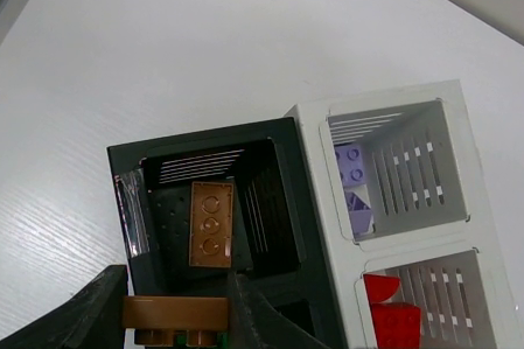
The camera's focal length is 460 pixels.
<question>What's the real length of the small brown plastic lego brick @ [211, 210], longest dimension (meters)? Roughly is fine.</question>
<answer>close to 0.06 m</answer>
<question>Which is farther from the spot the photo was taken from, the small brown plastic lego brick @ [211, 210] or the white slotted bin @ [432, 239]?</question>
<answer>That would be the small brown plastic lego brick.</answer>
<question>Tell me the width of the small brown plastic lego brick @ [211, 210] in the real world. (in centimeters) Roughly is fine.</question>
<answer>I'd say 3 cm.</answer>
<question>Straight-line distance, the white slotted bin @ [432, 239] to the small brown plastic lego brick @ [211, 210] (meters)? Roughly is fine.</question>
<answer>I get 0.15 m.</answer>
